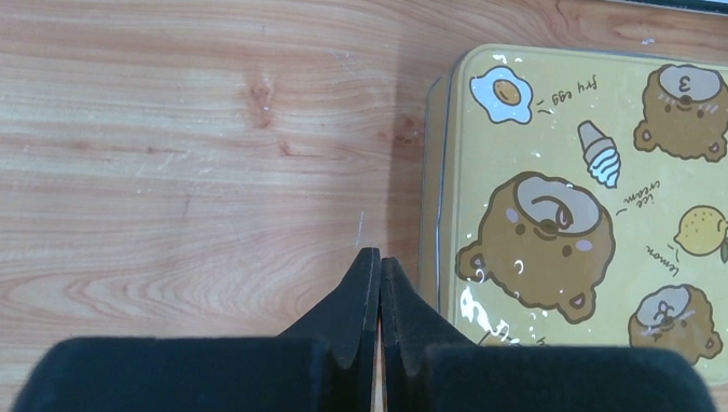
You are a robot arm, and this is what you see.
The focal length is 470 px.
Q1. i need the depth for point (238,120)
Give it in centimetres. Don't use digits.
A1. Twenty-eight centimetres.

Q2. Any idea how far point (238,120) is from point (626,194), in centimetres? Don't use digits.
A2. Twenty-two centimetres.

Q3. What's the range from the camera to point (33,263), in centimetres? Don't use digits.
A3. Twenty-seven centimetres.

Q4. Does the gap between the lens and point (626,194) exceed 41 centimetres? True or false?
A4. False.

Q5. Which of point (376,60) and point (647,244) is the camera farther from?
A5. Point (376,60).

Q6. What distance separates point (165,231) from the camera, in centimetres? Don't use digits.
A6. Twenty-seven centimetres.

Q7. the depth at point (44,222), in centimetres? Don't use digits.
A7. Twenty-seven centimetres.

